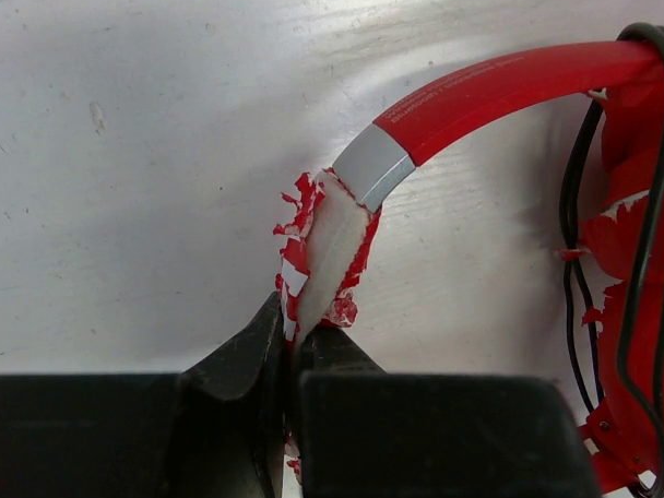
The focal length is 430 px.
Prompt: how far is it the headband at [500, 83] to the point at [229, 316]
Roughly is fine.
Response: 11 cm

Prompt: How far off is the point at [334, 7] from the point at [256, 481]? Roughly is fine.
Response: 12 cm

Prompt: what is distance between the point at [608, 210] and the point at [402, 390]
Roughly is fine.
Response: 12 cm

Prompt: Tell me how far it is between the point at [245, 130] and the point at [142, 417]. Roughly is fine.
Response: 11 cm

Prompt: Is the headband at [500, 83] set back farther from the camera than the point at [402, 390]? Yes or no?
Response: Yes

